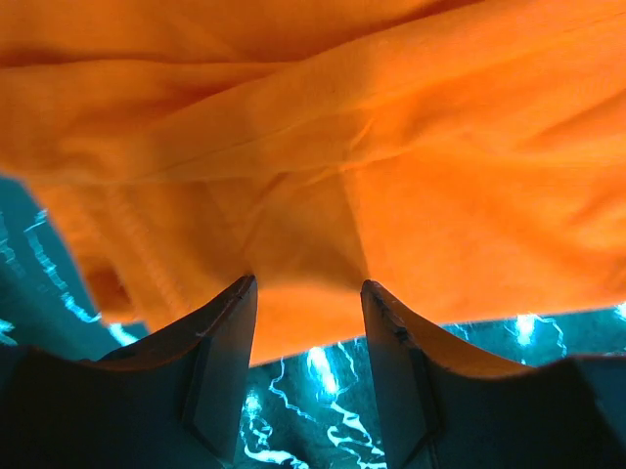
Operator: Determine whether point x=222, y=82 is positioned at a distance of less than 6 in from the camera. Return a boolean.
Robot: true
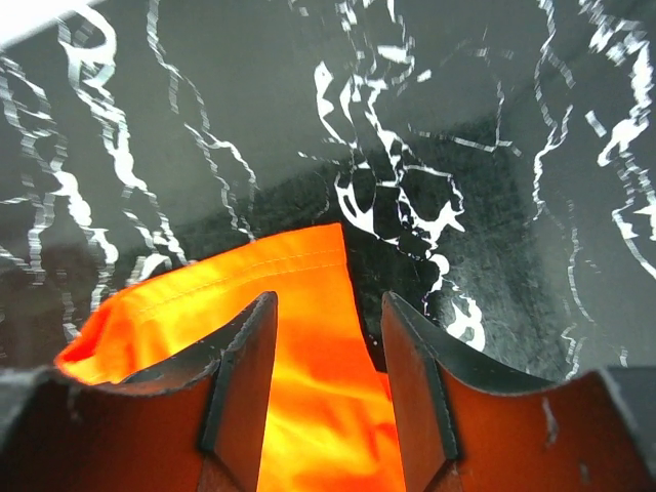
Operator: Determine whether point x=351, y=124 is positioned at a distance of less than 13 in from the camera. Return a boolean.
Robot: true
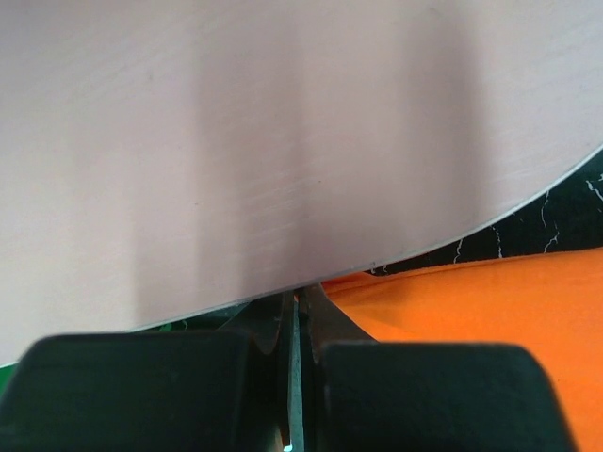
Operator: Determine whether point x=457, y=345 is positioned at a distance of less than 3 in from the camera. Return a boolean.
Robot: true
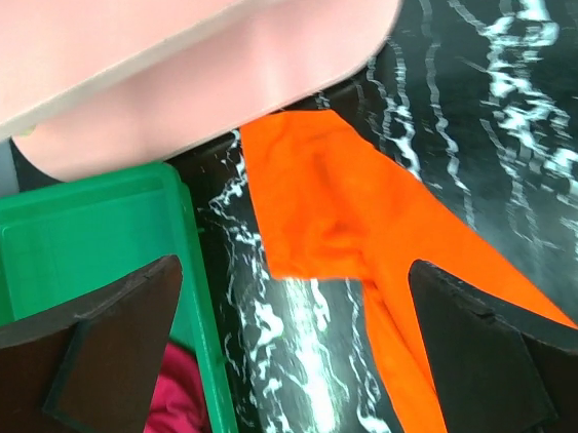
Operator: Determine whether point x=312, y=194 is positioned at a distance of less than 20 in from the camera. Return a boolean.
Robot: true
